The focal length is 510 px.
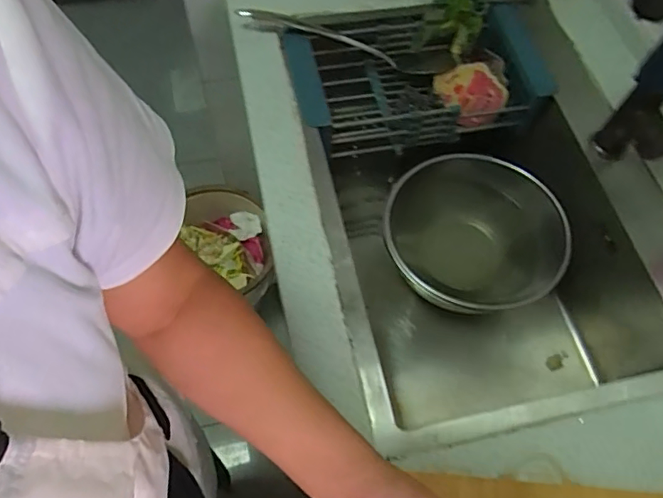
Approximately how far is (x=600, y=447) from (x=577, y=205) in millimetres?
344

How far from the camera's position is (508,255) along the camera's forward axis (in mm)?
780

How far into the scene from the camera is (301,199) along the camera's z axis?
2.091 ft

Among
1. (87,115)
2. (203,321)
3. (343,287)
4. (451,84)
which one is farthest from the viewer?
(451,84)

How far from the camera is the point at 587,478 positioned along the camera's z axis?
1.670ft

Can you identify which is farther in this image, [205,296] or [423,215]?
[423,215]

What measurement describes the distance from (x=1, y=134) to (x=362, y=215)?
2.548 ft

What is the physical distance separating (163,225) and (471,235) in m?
0.619

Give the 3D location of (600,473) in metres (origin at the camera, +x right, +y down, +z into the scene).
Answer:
(0.269, 0.225, 0.511)

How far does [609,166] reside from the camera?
0.710 meters

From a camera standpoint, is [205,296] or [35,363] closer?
[35,363]

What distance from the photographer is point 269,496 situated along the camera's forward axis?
1191 millimetres

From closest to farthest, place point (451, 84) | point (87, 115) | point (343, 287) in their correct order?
point (87, 115) < point (343, 287) < point (451, 84)

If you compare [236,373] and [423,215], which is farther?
[423,215]

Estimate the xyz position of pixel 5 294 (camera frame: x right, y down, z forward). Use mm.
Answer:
(-121, 17, 188)

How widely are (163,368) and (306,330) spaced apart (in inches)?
8.07

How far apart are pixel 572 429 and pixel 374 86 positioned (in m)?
0.587

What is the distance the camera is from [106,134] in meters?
0.221

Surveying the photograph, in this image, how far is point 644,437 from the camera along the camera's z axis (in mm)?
530

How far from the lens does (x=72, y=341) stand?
9.06 inches

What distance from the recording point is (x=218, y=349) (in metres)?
0.372

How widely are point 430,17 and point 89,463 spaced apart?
0.804m

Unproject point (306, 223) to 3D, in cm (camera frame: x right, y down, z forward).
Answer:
(-3.0, -3.1, 62.5)
